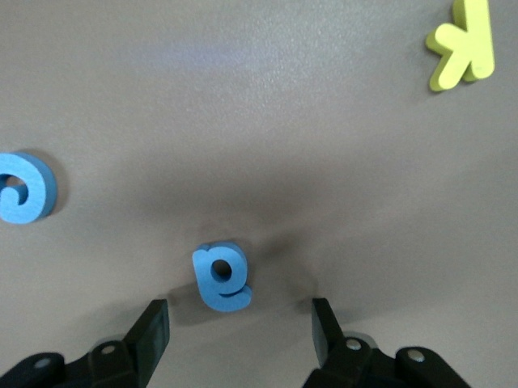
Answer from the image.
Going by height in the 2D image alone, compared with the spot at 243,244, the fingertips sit lower.
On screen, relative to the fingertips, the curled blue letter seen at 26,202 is higher.
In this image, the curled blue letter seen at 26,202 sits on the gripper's left.
